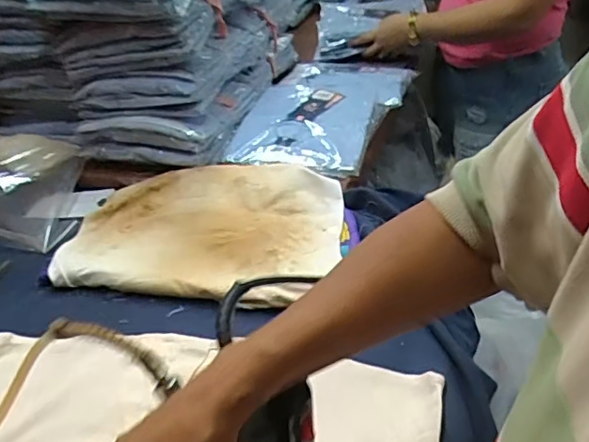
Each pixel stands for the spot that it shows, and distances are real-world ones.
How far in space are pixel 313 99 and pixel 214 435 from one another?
75.3 cm

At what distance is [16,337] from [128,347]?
0.904ft

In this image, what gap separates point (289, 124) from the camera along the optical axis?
0.922m

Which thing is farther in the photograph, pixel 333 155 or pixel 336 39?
pixel 336 39

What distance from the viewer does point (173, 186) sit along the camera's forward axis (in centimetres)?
82.4

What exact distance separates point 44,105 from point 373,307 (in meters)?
0.795

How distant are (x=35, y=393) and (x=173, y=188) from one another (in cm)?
36.6

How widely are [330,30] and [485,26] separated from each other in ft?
1.150

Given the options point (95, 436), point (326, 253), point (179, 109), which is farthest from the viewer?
point (179, 109)

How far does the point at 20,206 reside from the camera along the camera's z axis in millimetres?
869

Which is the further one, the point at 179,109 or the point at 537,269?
the point at 179,109

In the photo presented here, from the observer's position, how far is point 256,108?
3.263 feet

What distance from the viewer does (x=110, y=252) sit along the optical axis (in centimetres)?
71.3

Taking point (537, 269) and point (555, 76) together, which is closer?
point (537, 269)

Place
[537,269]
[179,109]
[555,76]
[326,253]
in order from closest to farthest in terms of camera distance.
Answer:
[537,269] → [326,253] → [179,109] → [555,76]

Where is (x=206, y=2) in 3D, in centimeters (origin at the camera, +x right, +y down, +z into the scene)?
(-13.7, -33.9, 85.8)

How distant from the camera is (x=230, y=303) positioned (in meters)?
0.450

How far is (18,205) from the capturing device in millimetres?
870

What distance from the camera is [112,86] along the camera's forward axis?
83.9 centimetres

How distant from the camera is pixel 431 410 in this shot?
19.68 inches

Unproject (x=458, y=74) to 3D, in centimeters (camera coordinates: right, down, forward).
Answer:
(37.3, -33.3, 125.8)

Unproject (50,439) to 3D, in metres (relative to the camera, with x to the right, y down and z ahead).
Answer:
(-0.225, 0.202, 0.510)

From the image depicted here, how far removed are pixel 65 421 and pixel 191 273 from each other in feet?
0.697
